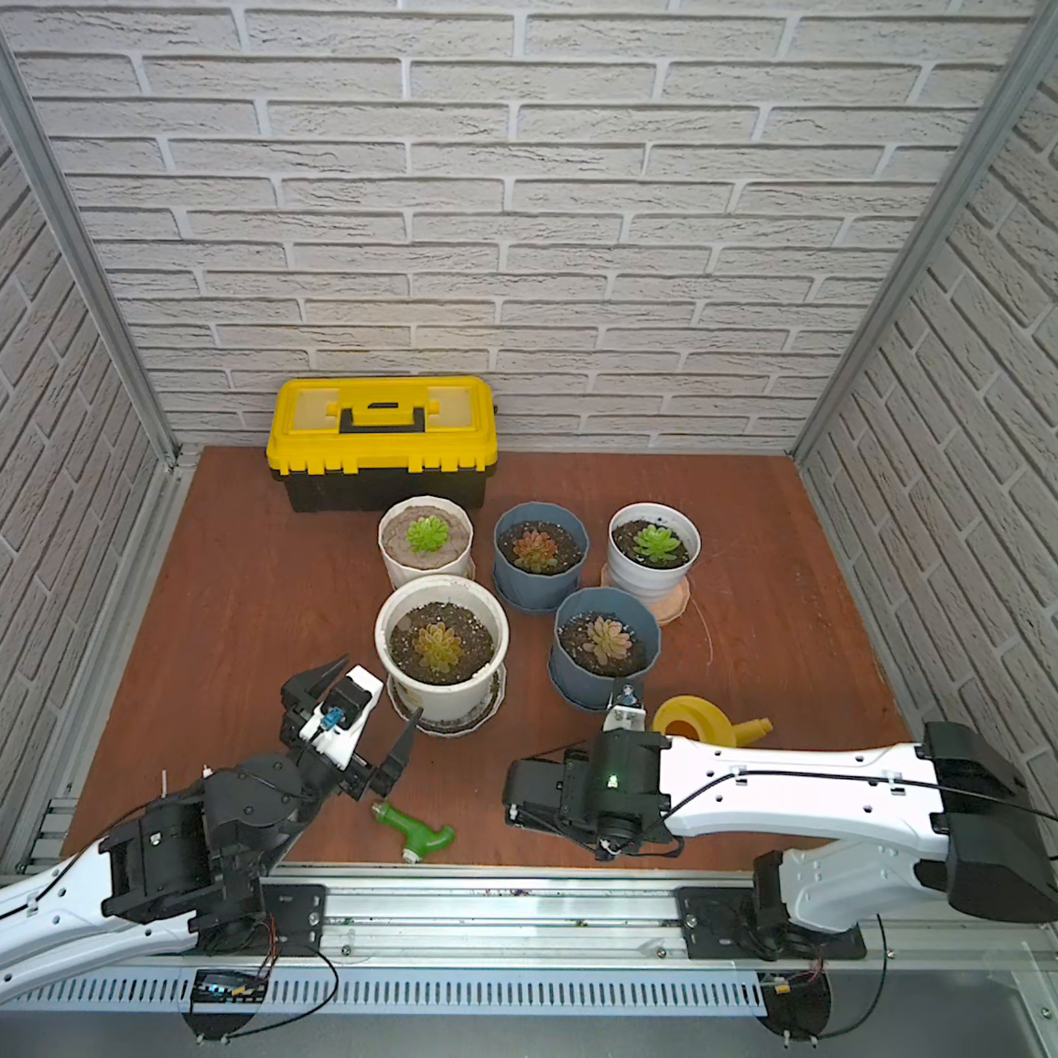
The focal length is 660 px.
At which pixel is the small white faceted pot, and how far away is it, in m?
(418, 536), 0.949 m
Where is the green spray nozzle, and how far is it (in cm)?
(420, 841), 79.7 cm
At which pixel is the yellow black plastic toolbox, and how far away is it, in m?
(361, 452), 1.018 m
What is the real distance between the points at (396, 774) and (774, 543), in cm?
79.1
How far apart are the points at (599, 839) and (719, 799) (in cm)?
9.8
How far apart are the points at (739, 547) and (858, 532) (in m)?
0.202
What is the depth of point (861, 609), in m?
1.088
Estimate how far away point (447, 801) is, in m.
0.843
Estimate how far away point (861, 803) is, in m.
0.445
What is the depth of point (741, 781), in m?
0.484
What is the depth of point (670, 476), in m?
1.211
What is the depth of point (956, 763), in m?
0.434
